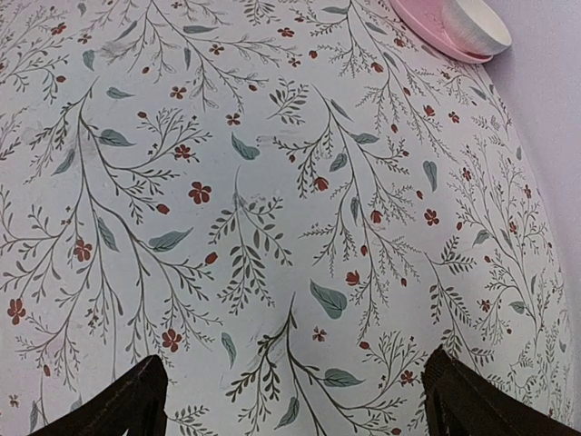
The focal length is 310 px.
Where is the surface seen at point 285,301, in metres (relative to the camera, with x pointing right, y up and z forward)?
(-0.004, -0.059, 0.210)

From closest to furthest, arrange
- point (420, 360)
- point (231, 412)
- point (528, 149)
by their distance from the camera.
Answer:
point (231, 412) → point (420, 360) → point (528, 149)

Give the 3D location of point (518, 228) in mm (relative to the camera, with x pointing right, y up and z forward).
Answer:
(269, -15, 299)

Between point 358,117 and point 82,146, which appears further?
point 358,117

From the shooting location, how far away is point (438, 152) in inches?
11.43

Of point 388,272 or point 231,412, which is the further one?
point 388,272

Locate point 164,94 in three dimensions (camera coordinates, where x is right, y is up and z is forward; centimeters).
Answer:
(-10.6, 10.2, 23.0)

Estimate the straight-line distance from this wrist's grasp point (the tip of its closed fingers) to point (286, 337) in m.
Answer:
0.114

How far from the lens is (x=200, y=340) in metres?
0.188

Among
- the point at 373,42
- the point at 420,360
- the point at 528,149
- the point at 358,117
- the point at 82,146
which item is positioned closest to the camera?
the point at 82,146

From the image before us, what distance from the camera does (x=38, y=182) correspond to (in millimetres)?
183

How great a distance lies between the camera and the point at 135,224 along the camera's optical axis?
0.646ft

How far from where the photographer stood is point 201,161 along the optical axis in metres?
0.222

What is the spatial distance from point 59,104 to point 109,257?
0.478ft

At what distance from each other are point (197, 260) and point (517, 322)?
328mm

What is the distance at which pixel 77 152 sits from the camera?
19.7cm

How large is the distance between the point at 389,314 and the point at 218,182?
166 millimetres

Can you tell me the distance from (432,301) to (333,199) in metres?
0.123

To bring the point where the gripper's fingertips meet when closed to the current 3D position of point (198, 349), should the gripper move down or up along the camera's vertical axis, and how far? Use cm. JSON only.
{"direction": "down", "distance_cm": 3.6}

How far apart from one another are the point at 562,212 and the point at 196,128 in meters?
0.466

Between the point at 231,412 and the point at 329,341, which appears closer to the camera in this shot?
the point at 231,412

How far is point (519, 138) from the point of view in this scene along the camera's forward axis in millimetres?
353

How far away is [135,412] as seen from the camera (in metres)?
0.071

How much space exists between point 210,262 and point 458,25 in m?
0.411

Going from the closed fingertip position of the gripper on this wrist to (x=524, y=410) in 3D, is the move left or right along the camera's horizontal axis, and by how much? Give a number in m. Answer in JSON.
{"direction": "right", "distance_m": 0.054}

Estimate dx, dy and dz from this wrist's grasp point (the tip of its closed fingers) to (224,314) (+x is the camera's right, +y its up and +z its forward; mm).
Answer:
(-46, -14, 103)

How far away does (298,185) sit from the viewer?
0.777 ft
